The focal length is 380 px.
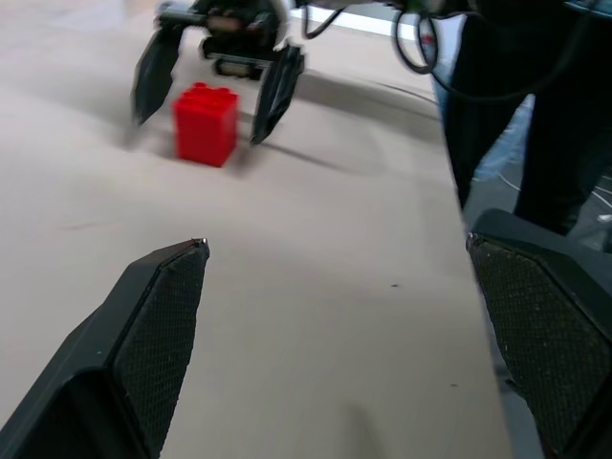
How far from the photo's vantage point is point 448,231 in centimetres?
22.3

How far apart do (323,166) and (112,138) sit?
0.140m

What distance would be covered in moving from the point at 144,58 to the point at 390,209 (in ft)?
0.621

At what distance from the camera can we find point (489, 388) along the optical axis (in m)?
0.151

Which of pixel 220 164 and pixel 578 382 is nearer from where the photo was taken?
pixel 578 382

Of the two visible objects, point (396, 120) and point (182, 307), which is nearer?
point (182, 307)

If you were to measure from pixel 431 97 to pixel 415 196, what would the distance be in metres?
0.187

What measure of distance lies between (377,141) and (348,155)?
37 mm

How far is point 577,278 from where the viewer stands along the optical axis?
0.226 ft

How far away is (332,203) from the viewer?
0.227m

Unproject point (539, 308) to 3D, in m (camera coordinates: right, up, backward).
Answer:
(0.045, -0.015, -0.072)

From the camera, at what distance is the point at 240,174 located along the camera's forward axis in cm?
23.6

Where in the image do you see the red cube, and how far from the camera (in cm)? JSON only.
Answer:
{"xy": [206, 124], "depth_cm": 22.0}

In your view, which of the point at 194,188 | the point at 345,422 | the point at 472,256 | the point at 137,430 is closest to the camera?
the point at 137,430

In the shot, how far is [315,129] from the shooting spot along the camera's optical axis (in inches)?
11.35

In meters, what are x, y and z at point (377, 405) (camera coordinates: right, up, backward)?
(0.026, -0.065, -0.140)

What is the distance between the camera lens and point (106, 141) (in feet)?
0.793

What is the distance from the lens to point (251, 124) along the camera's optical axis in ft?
0.906
